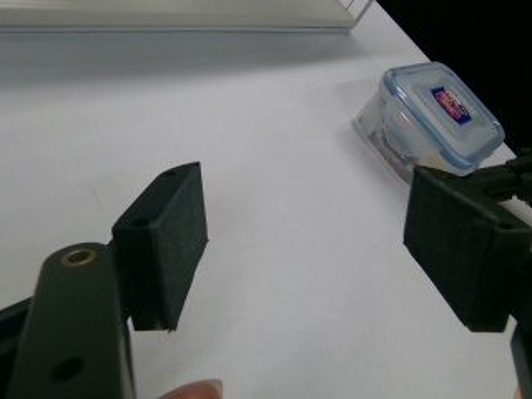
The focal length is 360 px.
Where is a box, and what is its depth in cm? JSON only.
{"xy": [429, 120], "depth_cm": 25.9}
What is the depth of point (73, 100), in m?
0.18
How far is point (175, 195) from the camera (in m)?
0.09
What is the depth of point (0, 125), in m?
0.15
